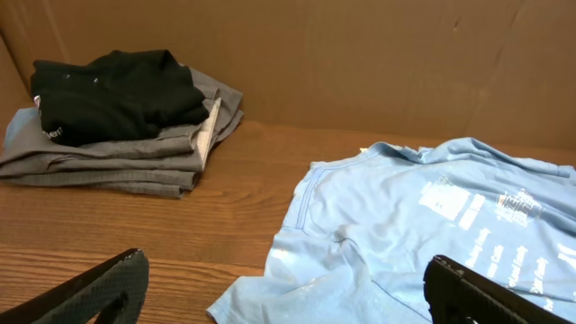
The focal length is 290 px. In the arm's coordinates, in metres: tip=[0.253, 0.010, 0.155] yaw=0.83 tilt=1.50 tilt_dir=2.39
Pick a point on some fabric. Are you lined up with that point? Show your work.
Fabric: at (137, 95)
Where the gripper would land if it went straight down: below the image
Gap right in the image ≈ -0.207 m
Gap up in the image ≈ 0.338 m
Image right, in the arm's axes = (cos(yaw), sin(yaw)) = (cos(0.83), sin(0.83)) = (0.675, 0.738)
Image up, in the arm's axes = (-sin(yaw), cos(yaw)) = (-0.738, 0.675)
Move = gap right × image right + gap up × image up = -0.207 × (0.675, 0.738) + 0.338 × (-0.738, 0.675) = (-0.389, 0.075) m
Target = tip + move = (0.253, 0.010) + (-0.389, 0.075) = (-0.136, 0.085) m
Length of the move = √((-0.389)² + 0.075²) = 0.396 m
Lined up (within 0.02 m)? 0.396 ≥ 0.02, so no
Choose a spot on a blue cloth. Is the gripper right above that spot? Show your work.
Blue cloth: at (394, 206)
Where the gripper would land if it went straight down: below the image
Gap right in the image ≈ 0.164 m
Gap up in the image ≈ 0.254 m
Image right, in the arm's axes = (cos(yaw), sin(yaw)) = (cos(0.83), sin(0.83)) = (0.675, 0.738)
Image up, in the arm's axes = (-sin(yaw), cos(yaw)) = (-0.738, 0.675)
Move = gap right × image right + gap up × image up = 0.164 × (0.675, 0.738) + 0.254 × (-0.738, 0.675) = (-0.077, 0.292) m
Target = tip + move = (0.253, 0.010) + (-0.077, 0.292) = (0.176, 0.302) m
Length of the move = √((-0.077)² + 0.292²) = 0.302 m
Lined up (within 0.02 m)? 0.302 ≥ 0.02, so no
